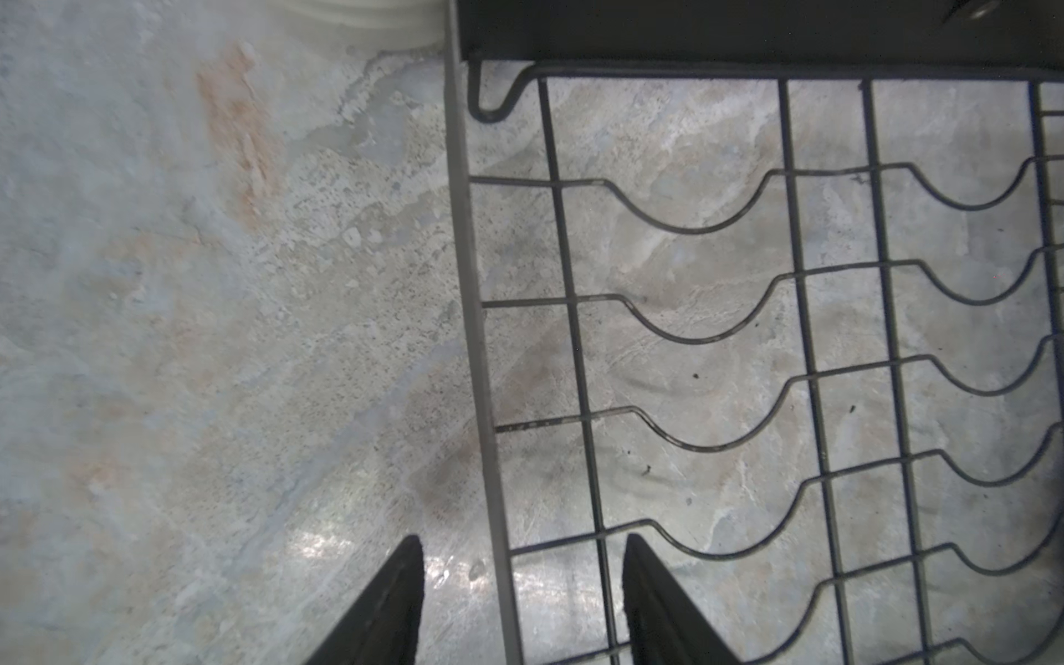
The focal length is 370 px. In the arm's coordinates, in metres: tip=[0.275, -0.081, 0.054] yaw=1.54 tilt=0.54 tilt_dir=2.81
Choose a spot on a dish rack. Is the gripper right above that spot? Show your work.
Dish rack: pixel (604, 67)
Where the gripper would land: (498, 493)
Error right in the picture ≈ 0.041 m
Error up in the picture ≈ 0.155 m
Picture right, in the arm's axes = (cos(yaw), sin(yaw)) = (cos(1.54), sin(1.54)) = (0.031, 1.000)
Picture up, in the arm's axes = (-sin(yaw), cos(yaw)) = (-1.000, 0.031)
Move = error right × picture right + error up × picture up = 0.041 × (0.031, 1.000) + 0.155 × (-1.000, 0.031) = (-0.154, 0.046) m
Target = tip + move = (0.275, -0.081) + (-0.154, 0.046) = (0.121, -0.035) m
Length of the move = √((-0.154)² + 0.046²) = 0.161 m
Lined up (within 0.02 m)? 0.161 ≥ 0.02, so no
